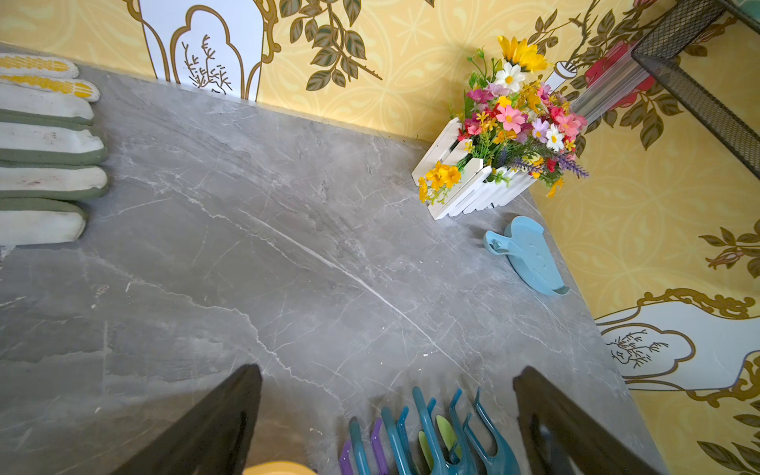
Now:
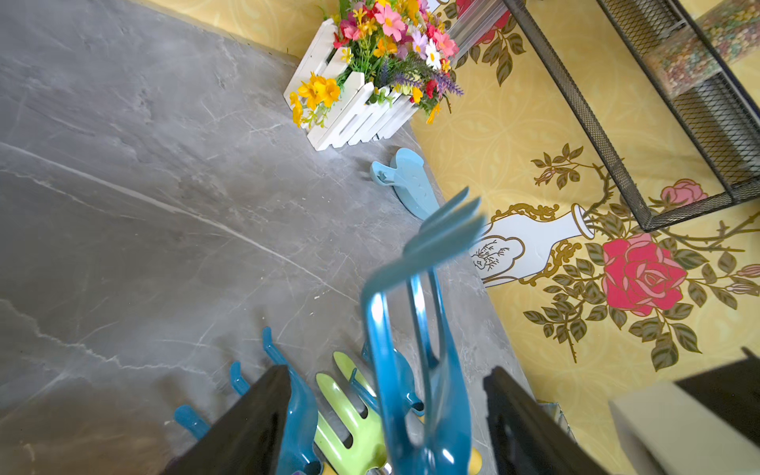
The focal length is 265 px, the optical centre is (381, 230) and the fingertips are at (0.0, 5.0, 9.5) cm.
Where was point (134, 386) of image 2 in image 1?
[297, 393]
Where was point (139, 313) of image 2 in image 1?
[305, 339]
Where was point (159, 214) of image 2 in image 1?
[323, 268]
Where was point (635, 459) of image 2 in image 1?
out of view
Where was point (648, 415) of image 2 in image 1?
out of view
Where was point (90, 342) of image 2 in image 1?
[279, 353]
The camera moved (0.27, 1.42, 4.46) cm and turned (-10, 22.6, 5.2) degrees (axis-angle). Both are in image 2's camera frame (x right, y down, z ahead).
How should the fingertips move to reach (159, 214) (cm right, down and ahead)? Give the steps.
Match in image 1: (323, 268)
Lens distortion: small
Corrected for the turn = (323, 268) rotated by (10, -22.6, -5.2) degrees = (200, 235)
Parallax in x = 200 − 159 = 41 px
Pixels from centre = 200 − 381 = -181 px
Depth = (focal length × move right − pixels from centre × move ahead) / parallax = (265 × 0.27 − (-181) × 4.46) / 41 = (71.55 − (-807.26)) / 41 = 878.81 / 41 = 21.4 cm
Right of the camera = (x − centre x) × depth / focal length = (159 − 381) × 21.4 / 265 = -17.9 cm
Down from the camera = (y − centre y) × depth / focal length = (214 − 230) × 21.4 / 265 = -1.3 cm
Offset = (right, down, depth) − fingertips = (-17.9, -1.3, 21.4) − (0.0, 5.0, 9.5) = (-17.9, -6.3, 11.9) cm
Would closing now pinch that exact spot? no
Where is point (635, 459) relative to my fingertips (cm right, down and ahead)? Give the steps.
Match in image 1: out of view, so can't triangulate
Estimated depth ≈ 8.8 cm
Right of the camera ≈ 8.5 cm
Down from the camera ≈ 7.2 cm
Offset = (right, down, depth) − fingertips = (8.5, 7.2, 8.8) − (0.0, 5.0, 9.5) = (8.5, 2.2, -0.7) cm
Would closing now pinch that exact spot? no
